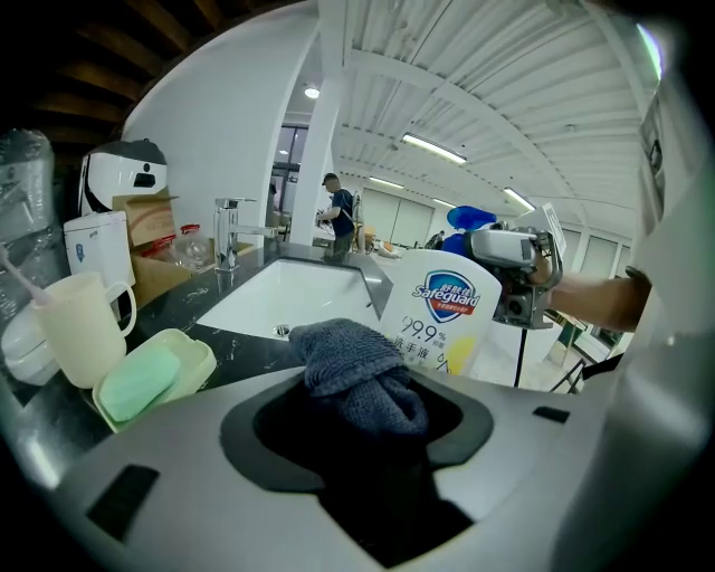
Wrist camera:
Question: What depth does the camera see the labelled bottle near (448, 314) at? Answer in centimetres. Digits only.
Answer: 11.1

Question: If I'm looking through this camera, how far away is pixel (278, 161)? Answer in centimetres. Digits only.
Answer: 414.6

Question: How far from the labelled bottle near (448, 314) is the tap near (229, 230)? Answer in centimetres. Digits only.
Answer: 43.8

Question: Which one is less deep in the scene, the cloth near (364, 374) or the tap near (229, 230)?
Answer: cloth

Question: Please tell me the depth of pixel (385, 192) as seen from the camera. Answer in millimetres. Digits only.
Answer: 4284

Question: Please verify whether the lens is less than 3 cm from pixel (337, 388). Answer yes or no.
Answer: No.

